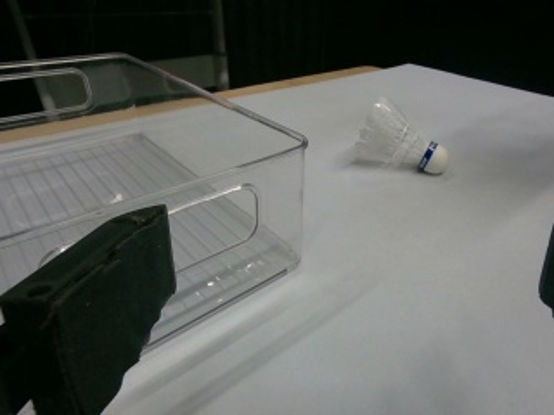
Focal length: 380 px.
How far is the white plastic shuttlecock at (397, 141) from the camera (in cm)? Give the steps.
Actual size ~ 7.9 cm
Edge pixels: (363, 124), (445, 165)
Apparent size = sqrt((445 - 363)**2 + (165 - 124)**2) = 92 px
Distance from the camera = focal length * actual size / apparent size = 380 * 7.9 / 92 = 32.6 cm
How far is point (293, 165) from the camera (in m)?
0.180
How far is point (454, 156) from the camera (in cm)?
37.3
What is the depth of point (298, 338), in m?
0.182
